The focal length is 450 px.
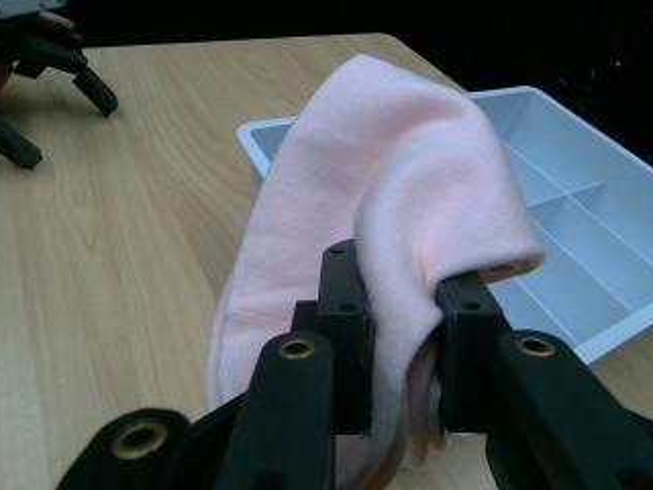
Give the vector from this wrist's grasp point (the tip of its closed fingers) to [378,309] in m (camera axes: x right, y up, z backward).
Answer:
(-0.006, -0.006, 0.028)

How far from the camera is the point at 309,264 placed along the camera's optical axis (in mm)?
116

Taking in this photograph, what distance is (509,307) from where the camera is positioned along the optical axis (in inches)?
11.34

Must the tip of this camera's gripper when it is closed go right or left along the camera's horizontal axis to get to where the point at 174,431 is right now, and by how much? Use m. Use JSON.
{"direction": "left", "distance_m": 0.035}

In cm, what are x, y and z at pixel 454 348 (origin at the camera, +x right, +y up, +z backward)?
(2.2, -1.8, -7.5)

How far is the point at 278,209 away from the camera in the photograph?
11.7 cm

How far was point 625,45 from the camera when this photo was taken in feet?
5.874

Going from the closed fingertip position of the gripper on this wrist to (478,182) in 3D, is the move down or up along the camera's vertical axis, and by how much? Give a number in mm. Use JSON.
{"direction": "up", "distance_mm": 20}

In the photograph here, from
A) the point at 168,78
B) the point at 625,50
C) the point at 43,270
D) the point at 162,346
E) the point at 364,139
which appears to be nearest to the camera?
the point at 364,139

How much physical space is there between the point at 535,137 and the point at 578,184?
0.065 meters

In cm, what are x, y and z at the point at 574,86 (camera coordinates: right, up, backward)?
(114.6, 73.1, -196.9)

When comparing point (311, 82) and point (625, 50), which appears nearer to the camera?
point (311, 82)

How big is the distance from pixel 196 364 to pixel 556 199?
301 millimetres

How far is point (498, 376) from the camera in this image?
0.067 meters

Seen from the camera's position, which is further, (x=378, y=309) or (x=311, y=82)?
(x=311, y=82)

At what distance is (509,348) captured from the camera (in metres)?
0.067

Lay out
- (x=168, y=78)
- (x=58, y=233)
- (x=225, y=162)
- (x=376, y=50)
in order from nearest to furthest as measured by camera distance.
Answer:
(x=58, y=233) < (x=225, y=162) < (x=168, y=78) < (x=376, y=50)

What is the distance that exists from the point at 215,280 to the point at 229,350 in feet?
0.696

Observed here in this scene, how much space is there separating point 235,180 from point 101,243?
120mm

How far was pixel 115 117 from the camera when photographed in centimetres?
43.7

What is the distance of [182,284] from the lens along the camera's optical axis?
1.016 feet

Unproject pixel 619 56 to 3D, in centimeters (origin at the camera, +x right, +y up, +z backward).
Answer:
(126.1, 81.4, -182.0)

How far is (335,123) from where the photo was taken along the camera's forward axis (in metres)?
0.111

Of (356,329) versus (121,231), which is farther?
(121,231)

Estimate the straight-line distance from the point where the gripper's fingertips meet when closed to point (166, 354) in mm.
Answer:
205

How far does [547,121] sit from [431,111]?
1.238ft

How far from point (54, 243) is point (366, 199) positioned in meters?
0.294
